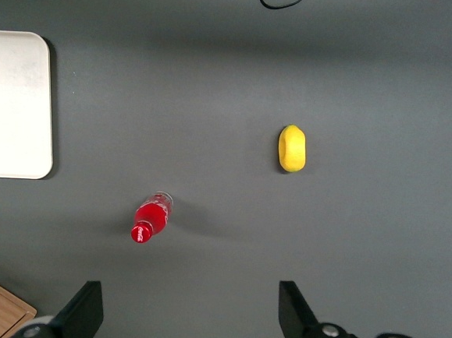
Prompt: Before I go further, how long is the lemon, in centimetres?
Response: Roughly 8.6 centimetres.

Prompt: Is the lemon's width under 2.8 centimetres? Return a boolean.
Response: false

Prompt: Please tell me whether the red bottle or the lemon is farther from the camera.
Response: The lemon is the more distant one.

